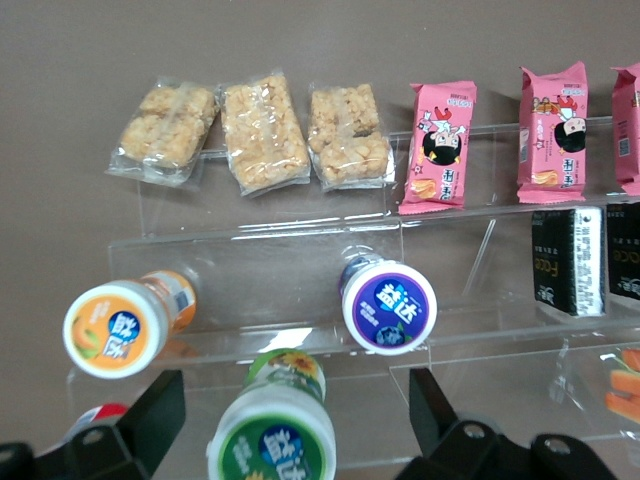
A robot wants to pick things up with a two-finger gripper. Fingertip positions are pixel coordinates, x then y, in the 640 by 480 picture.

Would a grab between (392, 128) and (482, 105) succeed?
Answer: Yes

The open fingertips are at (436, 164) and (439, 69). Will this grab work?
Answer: No

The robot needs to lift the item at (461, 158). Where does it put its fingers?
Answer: [[382, 146], [477, 158]]

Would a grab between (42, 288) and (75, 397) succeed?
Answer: No

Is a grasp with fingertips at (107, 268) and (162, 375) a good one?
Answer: Yes

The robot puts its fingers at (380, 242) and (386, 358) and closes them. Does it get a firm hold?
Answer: Yes

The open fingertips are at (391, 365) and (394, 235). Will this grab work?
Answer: Yes

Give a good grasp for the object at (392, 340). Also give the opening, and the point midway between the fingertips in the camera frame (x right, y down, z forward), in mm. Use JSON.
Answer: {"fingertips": [[341, 342], [421, 258]], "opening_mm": 76, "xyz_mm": [37, 39, 254]}

